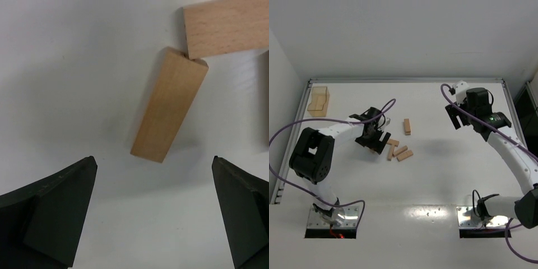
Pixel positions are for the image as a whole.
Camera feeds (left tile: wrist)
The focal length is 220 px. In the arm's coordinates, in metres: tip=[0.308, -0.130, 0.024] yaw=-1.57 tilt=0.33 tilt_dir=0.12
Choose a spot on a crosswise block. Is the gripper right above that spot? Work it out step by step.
Crosswise block: at (262, 25)
Spot straight below the gripper: (153, 154)
Gap right in the image ≈ 0.056 m
Gap up in the image ≈ 0.083 m
Image right, in the arm's axes = (cos(yaw), sin(yaw)) = (cos(-1.57), sin(-1.57)) = (0.001, -1.000)
Image up, in the arm's axes = (-sin(yaw), cos(yaw)) = (1.000, 0.001)
Move = gap right × image right + gap up × image up = 0.056 × (0.001, -1.000) + 0.083 × (1.000, 0.001) = (0.083, -0.056) m
Goal = tip + move = (0.308, -0.130) + (0.083, -0.056) = (0.391, -0.186) m
Length of the move = √(0.083² + (-0.056)²) = 0.100 m
Lined up (within 0.02 m)? 0.100 ≥ 0.02, so no
